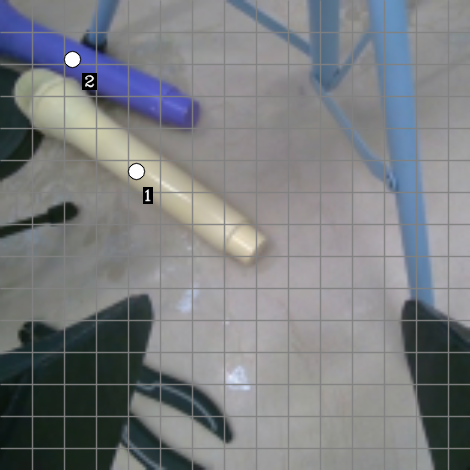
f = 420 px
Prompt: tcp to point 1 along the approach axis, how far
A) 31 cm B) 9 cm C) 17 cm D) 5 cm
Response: C)

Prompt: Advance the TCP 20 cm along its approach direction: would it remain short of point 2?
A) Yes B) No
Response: A)

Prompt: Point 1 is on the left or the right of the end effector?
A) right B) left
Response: B)

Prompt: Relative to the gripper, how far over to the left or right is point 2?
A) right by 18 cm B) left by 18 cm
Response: B)

